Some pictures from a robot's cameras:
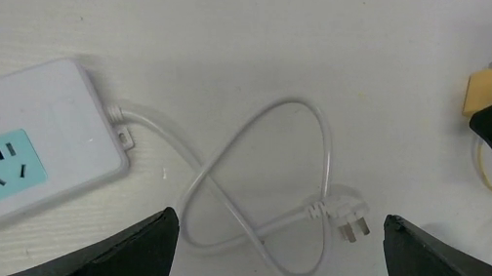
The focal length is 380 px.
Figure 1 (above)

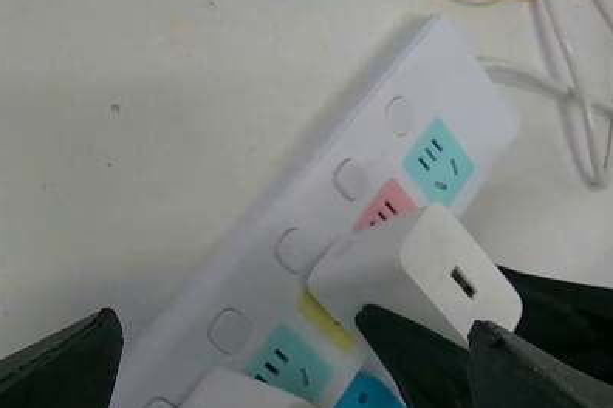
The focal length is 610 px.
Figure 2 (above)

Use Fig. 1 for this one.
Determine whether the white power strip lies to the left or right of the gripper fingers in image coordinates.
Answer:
left
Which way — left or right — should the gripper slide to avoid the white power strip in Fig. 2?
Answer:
left
